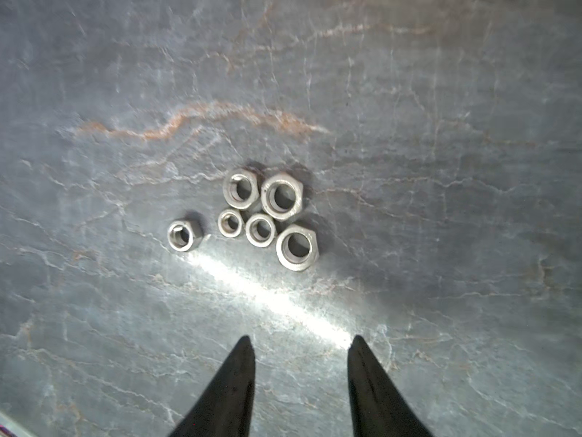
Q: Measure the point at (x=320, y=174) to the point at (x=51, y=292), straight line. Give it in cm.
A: 22.1 cm.
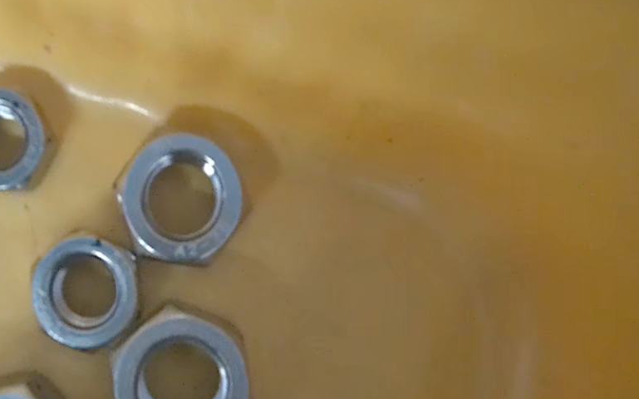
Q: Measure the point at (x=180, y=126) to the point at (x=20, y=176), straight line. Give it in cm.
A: 3.0 cm.
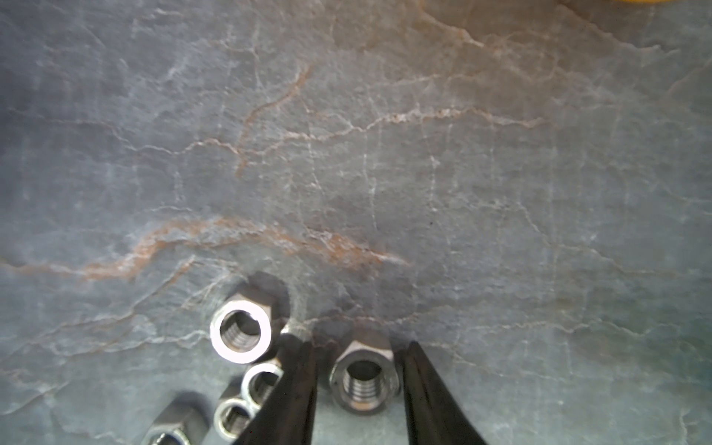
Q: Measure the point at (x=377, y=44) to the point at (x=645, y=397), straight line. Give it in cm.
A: 16.3 cm.
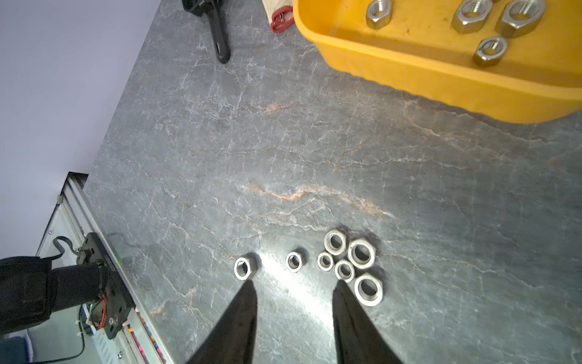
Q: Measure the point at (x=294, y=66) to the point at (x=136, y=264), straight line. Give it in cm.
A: 38.3 cm.
